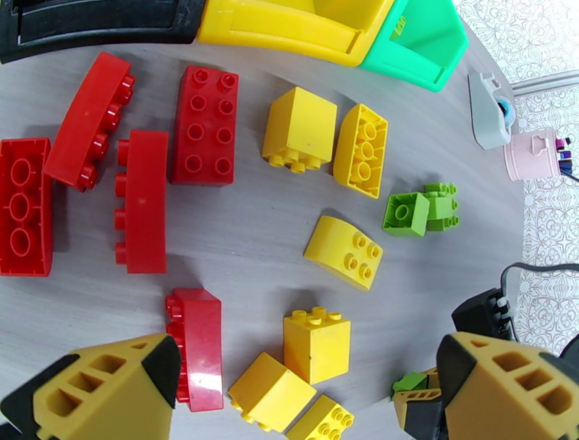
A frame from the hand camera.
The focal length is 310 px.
**After giving the photo a quarter turn to the right, is the gripper below or above the bricks?**
Below

**Which gripper side, left or right, should face away from the bricks for a sideways push, as the camera sees it?**
Right

